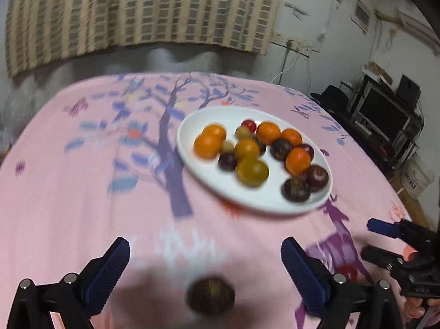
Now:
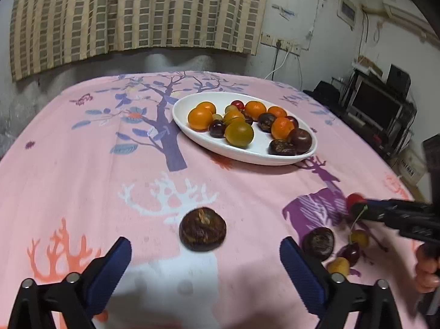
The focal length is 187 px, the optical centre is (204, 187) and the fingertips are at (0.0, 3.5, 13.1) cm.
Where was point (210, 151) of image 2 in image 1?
[218, 196]
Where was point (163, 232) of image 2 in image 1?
[169, 290]
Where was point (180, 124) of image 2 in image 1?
[185, 157]
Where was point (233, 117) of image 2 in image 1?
[246, 150]
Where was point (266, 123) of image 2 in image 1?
[280, 152]
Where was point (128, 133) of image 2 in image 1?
[127, 162]
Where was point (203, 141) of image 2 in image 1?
[211, 184]
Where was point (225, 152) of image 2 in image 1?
[236, 200]
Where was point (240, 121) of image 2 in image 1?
[253, 155]
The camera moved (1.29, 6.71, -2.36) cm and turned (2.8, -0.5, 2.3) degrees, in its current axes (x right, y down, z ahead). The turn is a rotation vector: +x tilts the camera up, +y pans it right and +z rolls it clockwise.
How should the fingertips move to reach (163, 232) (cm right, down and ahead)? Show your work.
Same point in image 1: (169, 290)
Lens distortion: too large to triangulate
Estimated depth ≈ 16.6 cm
Right of the camera ≈ -3.8 cm
Down from the camera ≈ 4.2 cm
Offset = (right, down, depth) - fingertips = (-3.8, 4.2, 16.6) - (0.0, 3.5, 13.1) = (-3.8, 0.7, 3.5) cm
Between the fingers? no
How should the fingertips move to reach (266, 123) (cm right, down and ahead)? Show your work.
Same point in image 1: (280, 152)
Lens distortion: too large to triangulate
Estimated depth ≈ 30.6 cm
Right of the camera ≈ 10.9 cm
Down from the camera ≈ -11.5 cm
Offset = (right, down, depth) - fingertips = (10.9, -11.5, 30.6) - (0.0, 3.5, 13.1) = (10.9, -15.0, 17.5) cm
Between the fingers? no
